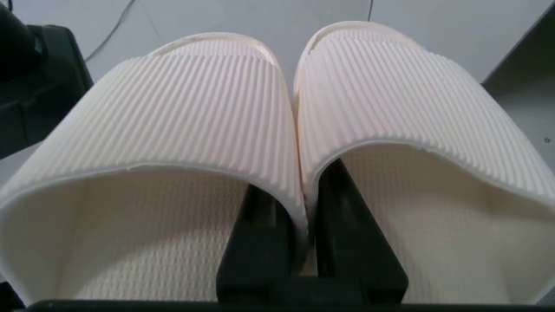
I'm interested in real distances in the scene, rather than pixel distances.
distance between the point at 526,57 and the point at 531,106	4in
closer: the point at 206,22 or the point at 531,106	The point at 531,106
Euclidean distance the point at 102,66 to the point at 281,36	24in
